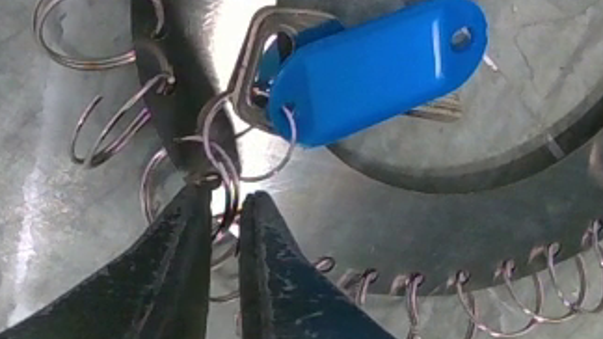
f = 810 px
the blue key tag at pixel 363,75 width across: 2.0 centimeters.
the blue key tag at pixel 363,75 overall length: 4.7 centimeters.
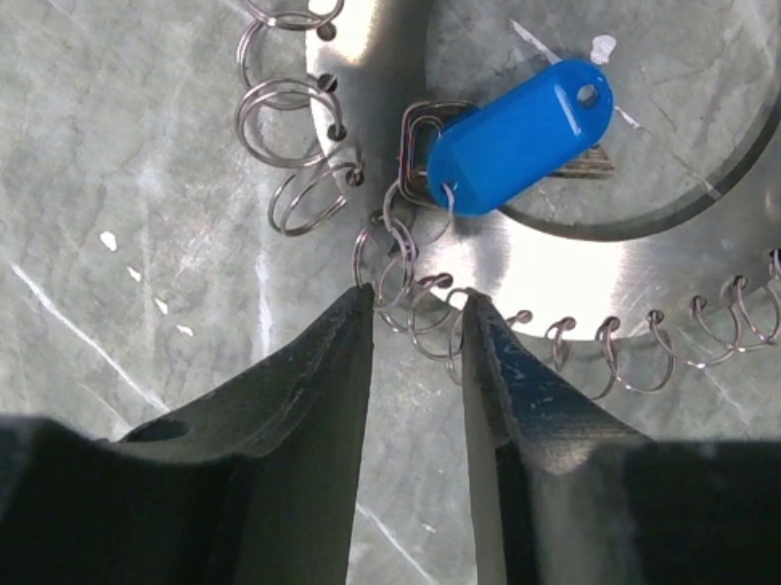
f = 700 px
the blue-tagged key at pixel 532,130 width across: 2.1 centimeters.
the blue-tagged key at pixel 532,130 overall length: 4.8 centimeters.
